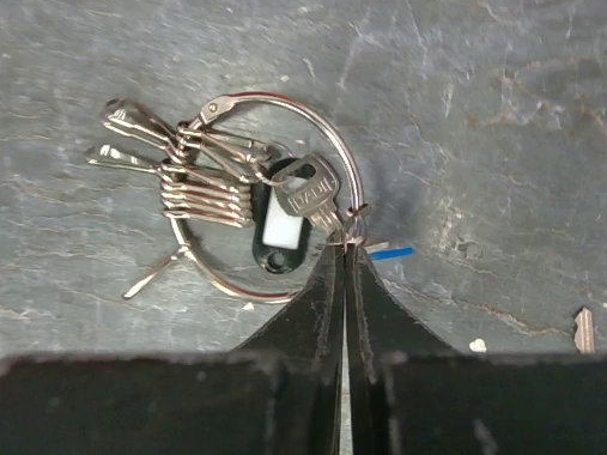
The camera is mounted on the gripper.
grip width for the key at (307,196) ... 24 mm
